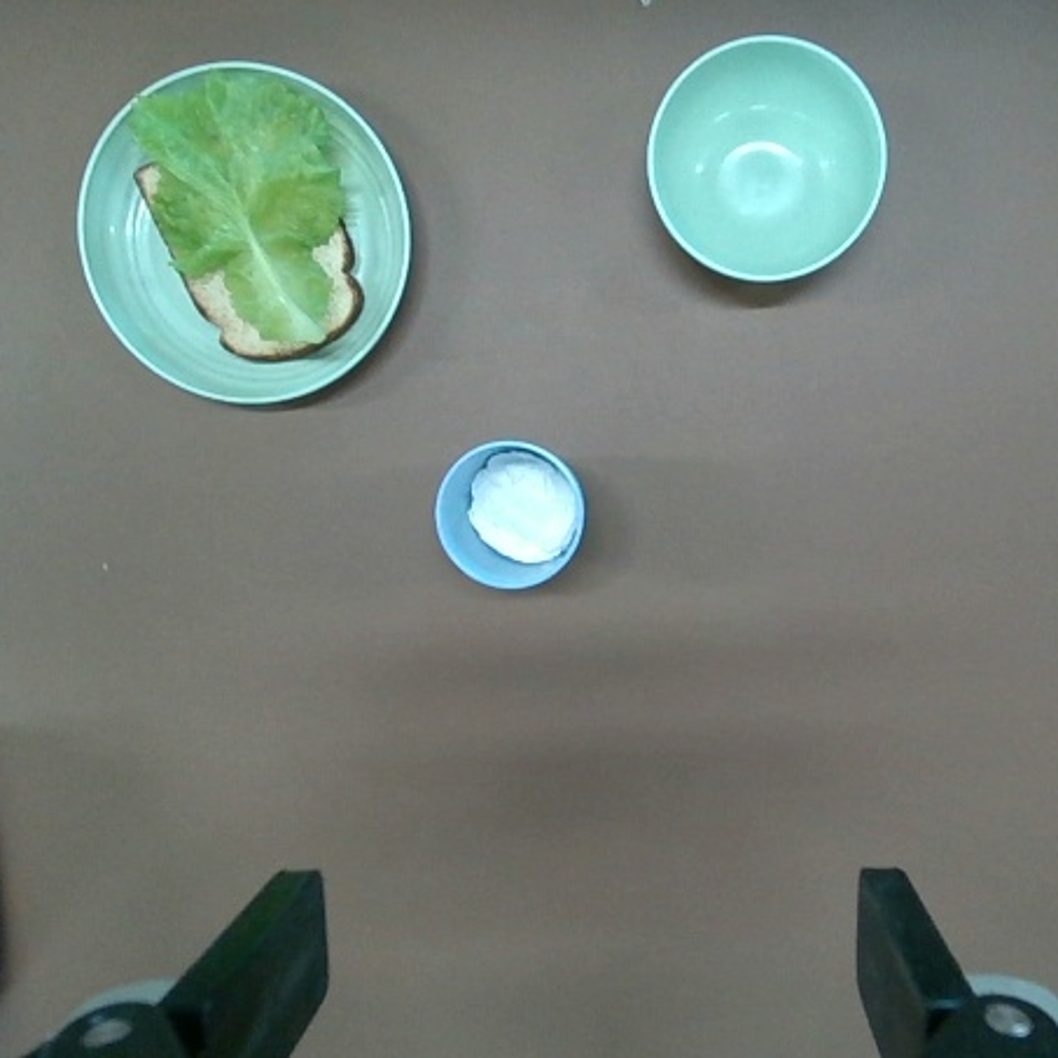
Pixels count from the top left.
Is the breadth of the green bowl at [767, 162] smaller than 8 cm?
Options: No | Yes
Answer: No
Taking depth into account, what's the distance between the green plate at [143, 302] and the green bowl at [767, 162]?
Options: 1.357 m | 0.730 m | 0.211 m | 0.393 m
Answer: 0.393 m
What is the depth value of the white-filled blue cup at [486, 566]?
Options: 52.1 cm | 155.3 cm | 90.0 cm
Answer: 52.1 cm
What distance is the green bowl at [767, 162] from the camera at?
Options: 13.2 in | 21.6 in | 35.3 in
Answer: 21.6 in
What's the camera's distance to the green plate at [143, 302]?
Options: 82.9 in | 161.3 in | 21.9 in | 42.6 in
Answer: 21.9 in
